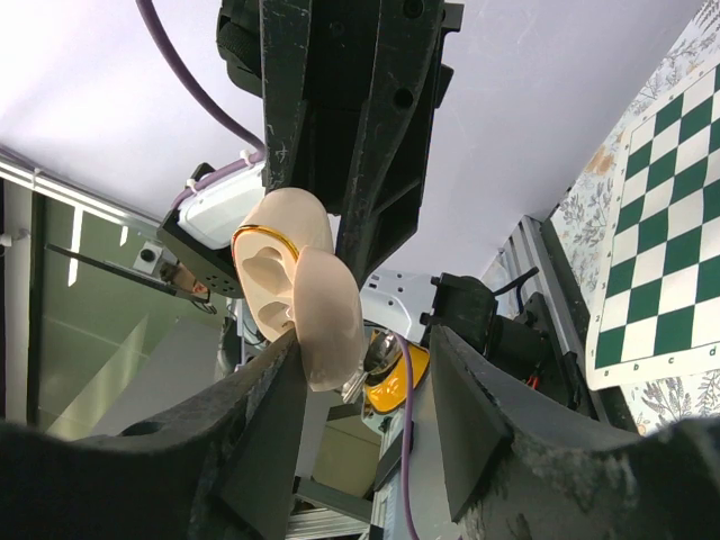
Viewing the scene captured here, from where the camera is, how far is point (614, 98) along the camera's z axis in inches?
26.76

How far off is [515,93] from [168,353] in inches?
91.54

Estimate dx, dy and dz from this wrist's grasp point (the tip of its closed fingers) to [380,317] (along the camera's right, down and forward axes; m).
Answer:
(0.020, 0.031, 0.367)

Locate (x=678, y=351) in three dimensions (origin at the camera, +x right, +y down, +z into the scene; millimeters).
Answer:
(245, 63, 364)

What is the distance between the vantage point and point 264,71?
0.186m

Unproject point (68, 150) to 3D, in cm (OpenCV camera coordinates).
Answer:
(-50.6, -20.8, 85.1)

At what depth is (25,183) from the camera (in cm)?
86.7

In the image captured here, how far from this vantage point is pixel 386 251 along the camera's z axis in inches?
8.15

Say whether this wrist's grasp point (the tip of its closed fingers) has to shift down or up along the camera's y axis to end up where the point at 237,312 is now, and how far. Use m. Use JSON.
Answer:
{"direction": "down", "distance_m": 0.052}

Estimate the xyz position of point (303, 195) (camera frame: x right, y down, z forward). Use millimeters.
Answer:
(-17, -23, 148)

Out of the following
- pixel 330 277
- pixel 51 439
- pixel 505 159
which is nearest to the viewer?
pixel 51 439

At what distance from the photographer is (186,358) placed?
8.354 ft

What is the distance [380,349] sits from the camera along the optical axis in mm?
1049

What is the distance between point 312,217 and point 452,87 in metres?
0.631

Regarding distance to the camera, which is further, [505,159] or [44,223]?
[44,223]

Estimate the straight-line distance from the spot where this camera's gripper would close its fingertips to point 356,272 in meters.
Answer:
0.033

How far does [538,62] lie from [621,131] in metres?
0.157

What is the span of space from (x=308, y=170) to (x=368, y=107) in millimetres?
39

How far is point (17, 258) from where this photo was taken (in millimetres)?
2805

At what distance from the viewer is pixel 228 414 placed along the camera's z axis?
0.260 ft

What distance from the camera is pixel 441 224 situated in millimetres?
824

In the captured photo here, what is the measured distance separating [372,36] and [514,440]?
6.88 inches

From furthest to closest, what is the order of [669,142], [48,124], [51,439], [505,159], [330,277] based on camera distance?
[48,124] > [505,159] > [669,142] > [330,277] > [51,439]

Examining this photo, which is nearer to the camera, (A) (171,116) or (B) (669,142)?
(B) (669,142)

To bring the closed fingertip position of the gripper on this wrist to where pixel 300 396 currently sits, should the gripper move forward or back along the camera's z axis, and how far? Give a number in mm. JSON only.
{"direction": "back", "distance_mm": 19}

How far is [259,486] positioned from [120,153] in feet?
2.899

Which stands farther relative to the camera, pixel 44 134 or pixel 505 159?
pixel 44 134
